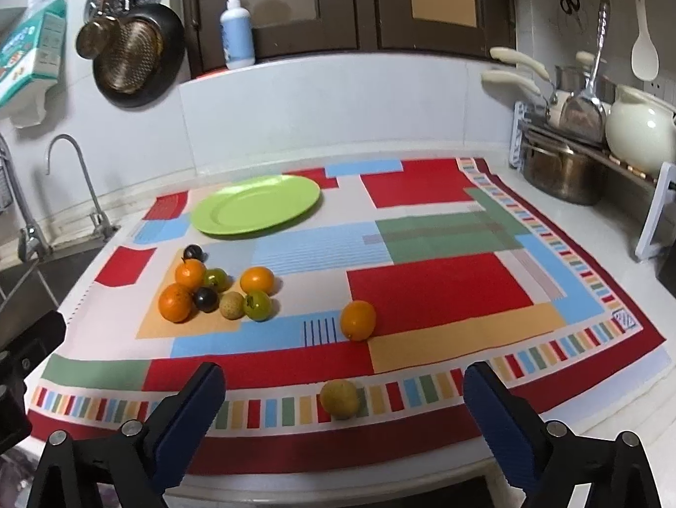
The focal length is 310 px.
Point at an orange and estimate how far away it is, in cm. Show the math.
Position in the image: (357, 319)
Opposite edges: (358, 300), (358, 340)
Apparent size = 340 - 300 = 40 px
True size ≈ 3.4 cm
Distance from the camera = focal length * true size / apparent size = 310 * 3.4 / 40 = 26.4 cm
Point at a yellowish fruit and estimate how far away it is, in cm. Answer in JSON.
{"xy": [338, 395], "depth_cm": 19.5}
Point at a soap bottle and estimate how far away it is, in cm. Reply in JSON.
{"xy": [239, 24], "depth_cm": 40.0}
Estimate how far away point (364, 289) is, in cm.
31.2
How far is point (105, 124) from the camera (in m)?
0.450
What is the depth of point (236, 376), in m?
0.234
